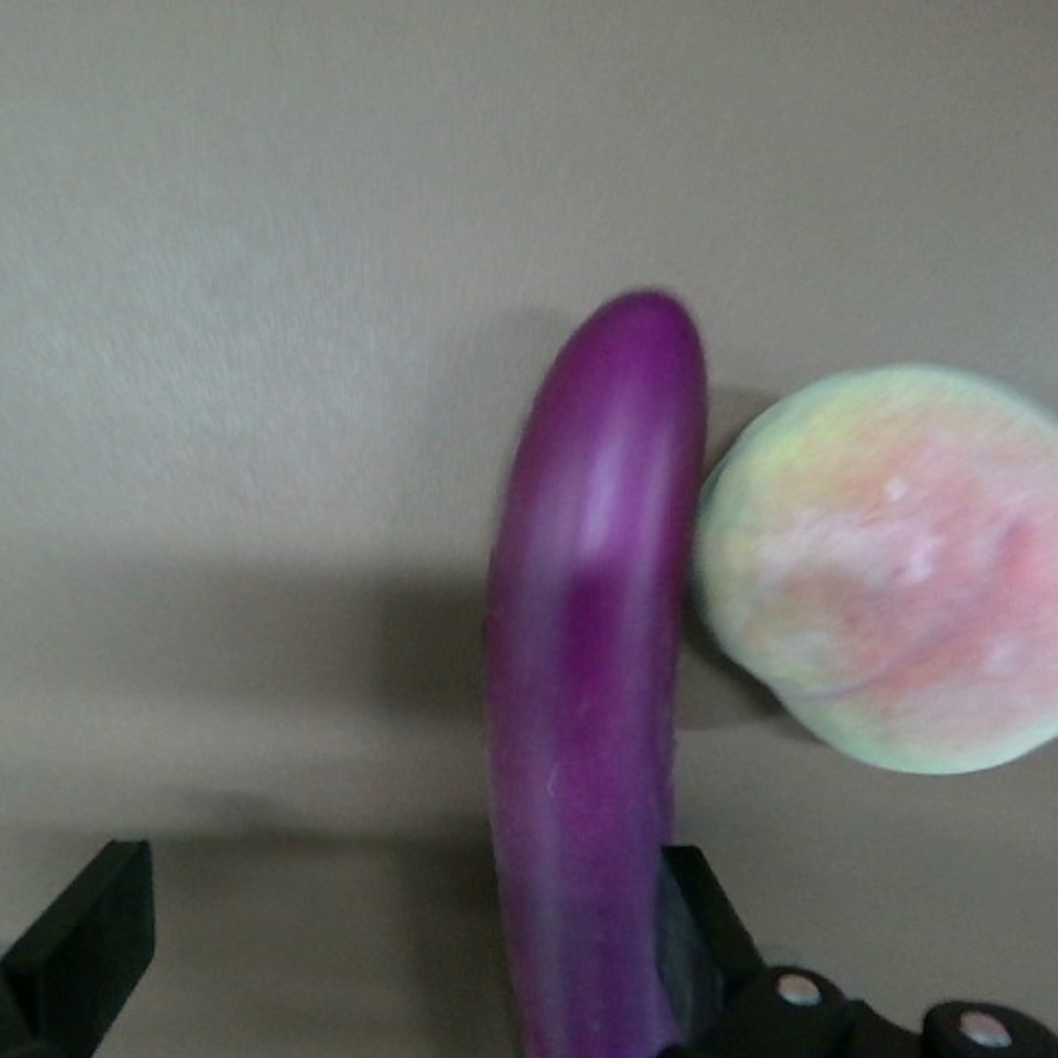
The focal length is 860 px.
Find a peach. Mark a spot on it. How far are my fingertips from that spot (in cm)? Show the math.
Where the fingertips would meet: pixel (407, 861), depth ≈ 16.4 cm
Peach: pixel (915, 569), depth ≈ 14.2 cm
Forward = object depth - fingertip depth = 14.2 - 16.4 = -2.2 cm
Right of the fingertips ≈ 8.7 cm
Down from the fingertips ≈ -5.7 cm
Straight-line distance = √(forward² + right² + down²) = √((-2.2)² + 8.7² + (-5.7)²) = 10.6 cm
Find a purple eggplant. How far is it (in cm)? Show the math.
Position in the image: (585, 662)
Opposite edges: (487, 669), (674, 678)
Span in the image = √((674 - 487)² + (678 - 669)²) = 187 px
True span ≈ 3.8 cm
Distance from the camera = focal length × true span / span in the image = 860 × 3.8 / 187 = 17.5 cm
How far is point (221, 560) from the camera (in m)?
0.19
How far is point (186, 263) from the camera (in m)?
0.18
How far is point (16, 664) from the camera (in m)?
0.18
